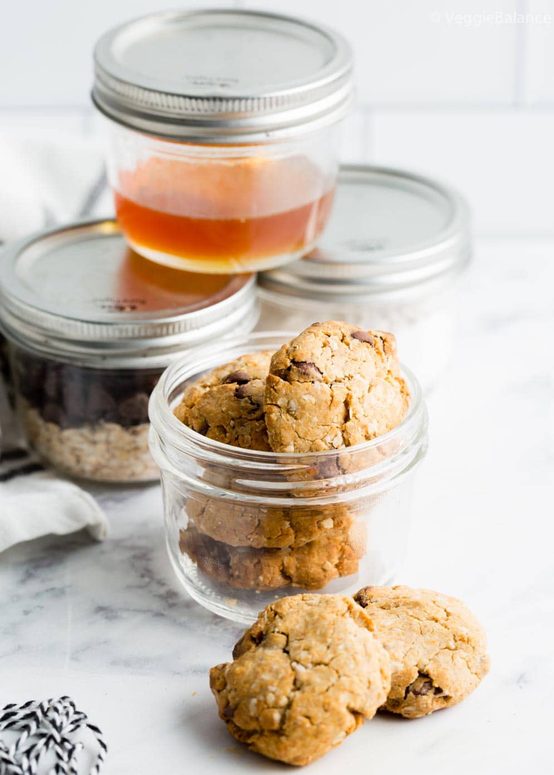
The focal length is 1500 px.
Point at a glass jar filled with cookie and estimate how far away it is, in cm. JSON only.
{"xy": [287, 465], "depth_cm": 45.0}
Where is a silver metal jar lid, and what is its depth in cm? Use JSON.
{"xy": [222, 76], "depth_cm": 55.1}
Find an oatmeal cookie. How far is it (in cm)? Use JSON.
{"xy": [275, 561], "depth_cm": 46.7}
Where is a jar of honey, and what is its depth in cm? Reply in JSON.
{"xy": [222, 136], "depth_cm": 52.6}
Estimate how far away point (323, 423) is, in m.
0.448
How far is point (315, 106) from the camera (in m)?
0.542
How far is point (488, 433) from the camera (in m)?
0.591
